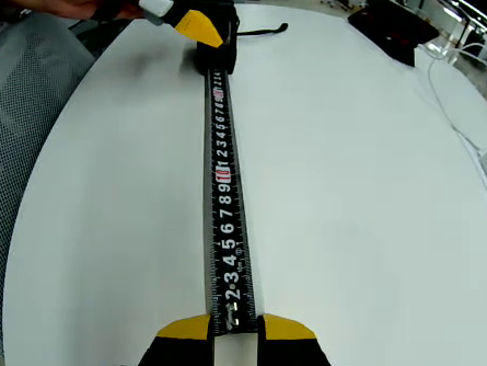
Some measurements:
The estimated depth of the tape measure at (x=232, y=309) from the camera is 110 millimeters.
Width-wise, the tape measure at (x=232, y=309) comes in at 24 millimeters.
